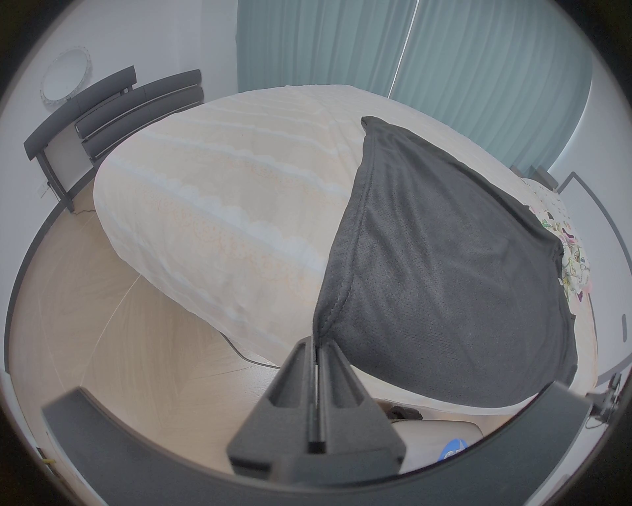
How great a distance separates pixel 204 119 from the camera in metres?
0.23

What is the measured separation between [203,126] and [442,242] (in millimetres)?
363

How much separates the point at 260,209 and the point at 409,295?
12.0cm

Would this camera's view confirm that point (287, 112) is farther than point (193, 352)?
No

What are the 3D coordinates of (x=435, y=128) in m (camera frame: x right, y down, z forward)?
(0.483, -0.497, 0.502)

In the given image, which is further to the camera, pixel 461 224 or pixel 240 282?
pixel 461 224

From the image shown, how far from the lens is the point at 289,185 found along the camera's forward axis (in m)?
0.15

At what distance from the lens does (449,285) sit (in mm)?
110

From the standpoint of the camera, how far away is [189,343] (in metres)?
0.40

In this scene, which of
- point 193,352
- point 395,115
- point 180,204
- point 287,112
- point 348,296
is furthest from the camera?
point 395,115

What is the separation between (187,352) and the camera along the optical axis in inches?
15.11

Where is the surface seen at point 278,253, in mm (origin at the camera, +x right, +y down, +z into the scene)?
(-24, 0, 112)

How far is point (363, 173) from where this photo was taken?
169 millimetres

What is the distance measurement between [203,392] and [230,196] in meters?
0.56

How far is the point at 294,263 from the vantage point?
0.11 metres

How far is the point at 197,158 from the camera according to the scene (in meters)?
0.15

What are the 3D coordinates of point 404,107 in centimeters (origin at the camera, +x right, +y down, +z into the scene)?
(48.5, -78.6, 68.5)

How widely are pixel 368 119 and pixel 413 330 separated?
0.38 meters

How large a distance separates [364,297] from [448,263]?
0.289 ft

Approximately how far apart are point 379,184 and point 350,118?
0.26 metres

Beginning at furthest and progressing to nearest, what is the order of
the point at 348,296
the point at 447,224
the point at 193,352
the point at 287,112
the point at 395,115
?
the point at 395,115, the point at 193,352, the point at 287,112, the point at 447,224, the point at 348,296

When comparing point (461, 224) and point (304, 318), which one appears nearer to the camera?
point (304, 318)

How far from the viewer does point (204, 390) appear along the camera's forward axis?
1.170ft
